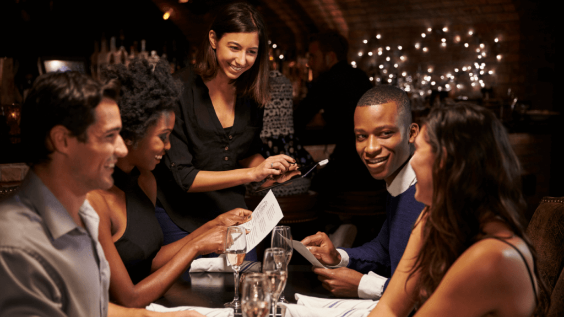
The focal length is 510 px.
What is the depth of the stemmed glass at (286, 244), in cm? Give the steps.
Opposite edges: (280, 225), (286, 302)
Real size ≈ 23.9 cm
Size in pixels = √((286 − 280)² + (302 − 225)²) = 77 px
Distance from the camera = focal length × real size / size in pixels = 510 × 23.9 / 77 = 158.3 cm
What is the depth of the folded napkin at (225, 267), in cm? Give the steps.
Opposite edges: (191, 263), (261, 263)
Real size ≈ 25.2 cm
Size in pixels = 261 − 191 = 70 px
Distance from the camera = focal length × real size / size in pixels = 510 × 25.2 / 70 = 183.6 cm
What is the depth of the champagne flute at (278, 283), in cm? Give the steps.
Opposite edges: (272, 247), (275, 316)
Real size ≈ 19.1 cm
Size in pixels = √((275 − 272)² + (316 − 247)²) = 69 px
Distance from the camera = focal length × real size / size in pixels = 510 × 19.1 / 69 = 141.2 cm
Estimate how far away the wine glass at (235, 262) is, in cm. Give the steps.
Opposite edges: (236, 225), (235, 309)
Real size ≈ 24.7 cm
Size in pixels = √((236 − 235)² + (309 − 225)²) = 84 px
Distance from the camera = focal length × real size / size in pixels = 510 × 24.7 / 84 = 150.0 cm
